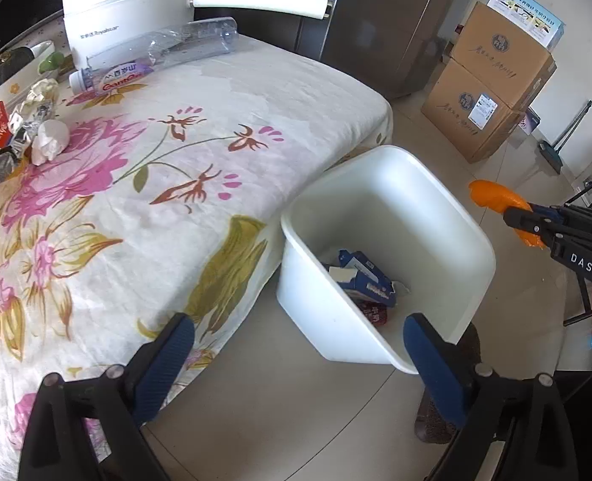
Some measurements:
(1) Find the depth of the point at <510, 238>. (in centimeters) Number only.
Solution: 69.7
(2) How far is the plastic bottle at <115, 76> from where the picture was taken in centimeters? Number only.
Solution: 20.3
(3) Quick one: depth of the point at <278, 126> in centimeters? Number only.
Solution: 22.0
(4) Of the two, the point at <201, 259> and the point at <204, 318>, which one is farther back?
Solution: point at <204, 318>
